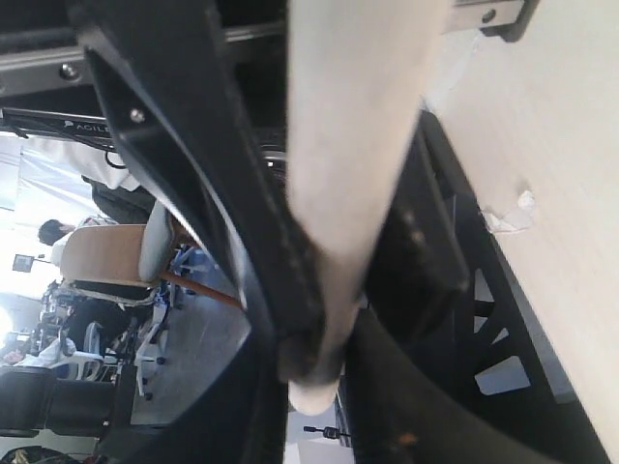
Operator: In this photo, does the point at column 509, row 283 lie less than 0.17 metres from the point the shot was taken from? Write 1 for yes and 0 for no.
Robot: 0
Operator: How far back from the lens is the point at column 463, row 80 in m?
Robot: 0.428
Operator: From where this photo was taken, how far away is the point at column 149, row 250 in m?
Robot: 1.858
